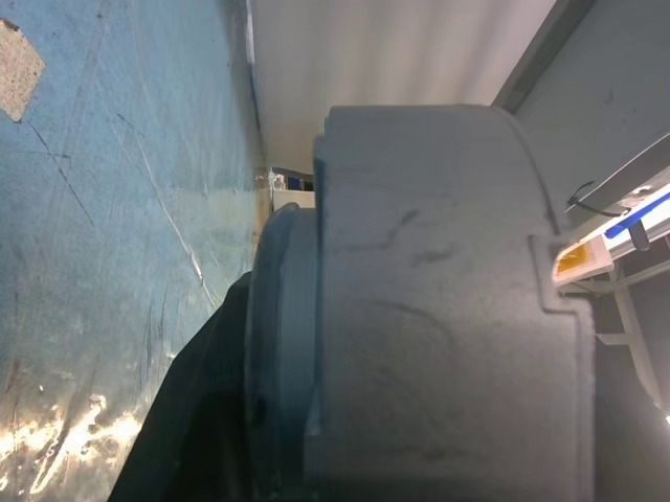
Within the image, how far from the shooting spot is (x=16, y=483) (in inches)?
4.15

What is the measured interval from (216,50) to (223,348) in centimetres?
38.3

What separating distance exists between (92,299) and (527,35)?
2.205 ft

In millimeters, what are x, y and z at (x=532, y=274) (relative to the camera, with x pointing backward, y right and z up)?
(-59, 29, -3)

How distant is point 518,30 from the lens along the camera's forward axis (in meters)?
0.591

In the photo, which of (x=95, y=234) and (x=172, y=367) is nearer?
(x=172, y=367)

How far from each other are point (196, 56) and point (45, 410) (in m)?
0.266

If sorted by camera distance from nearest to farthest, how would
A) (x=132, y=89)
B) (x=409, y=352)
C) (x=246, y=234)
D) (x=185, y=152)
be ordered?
(x=409, y=352) < (x=132, y=89) < (x=185, y=152) < (x=246, y=234)

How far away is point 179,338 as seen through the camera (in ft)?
0.836

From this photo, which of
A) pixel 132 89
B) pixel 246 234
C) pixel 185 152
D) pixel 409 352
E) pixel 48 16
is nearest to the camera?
pixel 409 352

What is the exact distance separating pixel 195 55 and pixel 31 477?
27.9 centimetres

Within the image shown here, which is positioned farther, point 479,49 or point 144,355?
point 479,49

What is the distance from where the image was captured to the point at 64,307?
127mm

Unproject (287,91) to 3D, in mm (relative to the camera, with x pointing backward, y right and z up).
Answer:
(-742, -87, 292)

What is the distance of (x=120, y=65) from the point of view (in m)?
0.173

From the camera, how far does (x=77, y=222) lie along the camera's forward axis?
0.137 metres

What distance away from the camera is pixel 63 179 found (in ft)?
0.419

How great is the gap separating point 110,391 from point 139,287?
51mm

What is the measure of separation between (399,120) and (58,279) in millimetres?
116

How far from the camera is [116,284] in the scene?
0.547ft

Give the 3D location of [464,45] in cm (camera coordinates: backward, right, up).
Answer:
(-62.4, 19.7, 31.7)

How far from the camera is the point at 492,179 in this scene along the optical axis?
0.062 m

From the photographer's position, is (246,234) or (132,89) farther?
(246,234)
